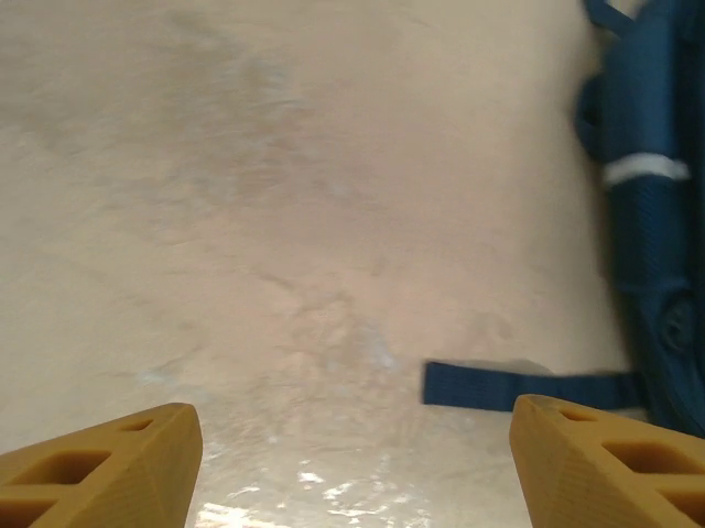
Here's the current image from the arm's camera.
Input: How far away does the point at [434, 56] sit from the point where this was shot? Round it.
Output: About 28 centimeters.
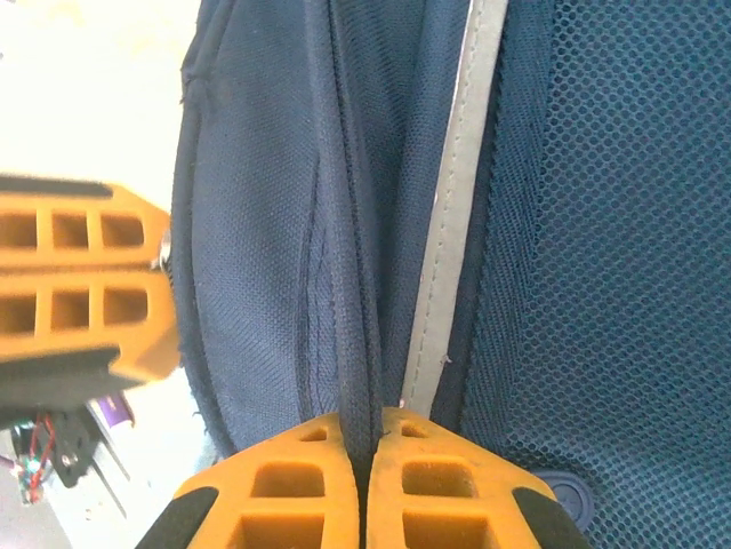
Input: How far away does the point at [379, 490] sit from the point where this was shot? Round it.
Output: About 6 centimeters.
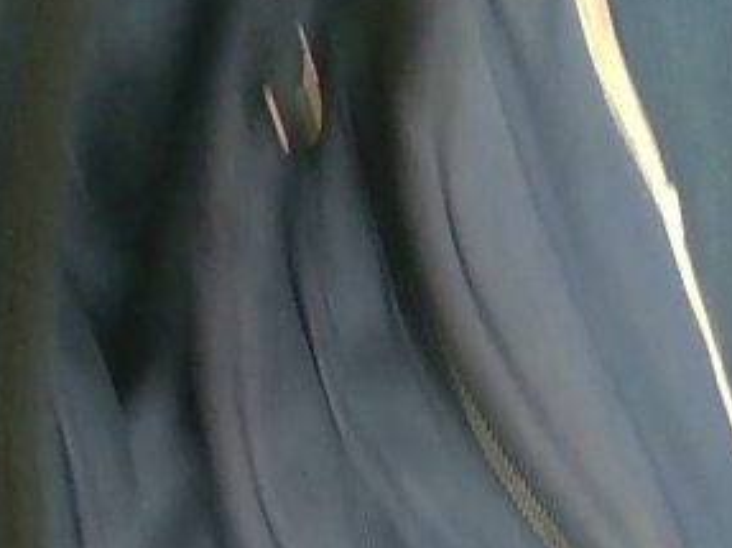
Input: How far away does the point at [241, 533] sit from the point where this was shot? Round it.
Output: About 16 centimeters.
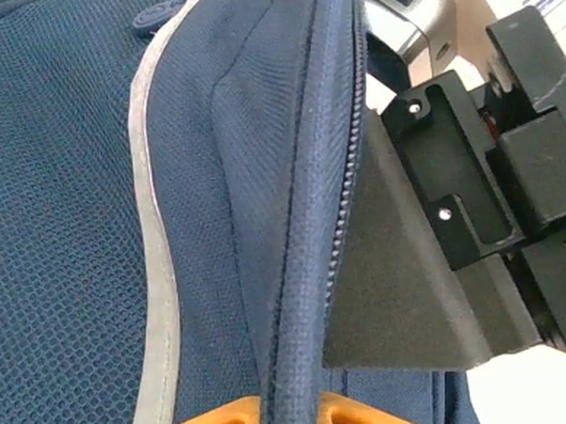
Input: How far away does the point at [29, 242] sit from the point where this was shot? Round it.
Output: About 18 centimeters.
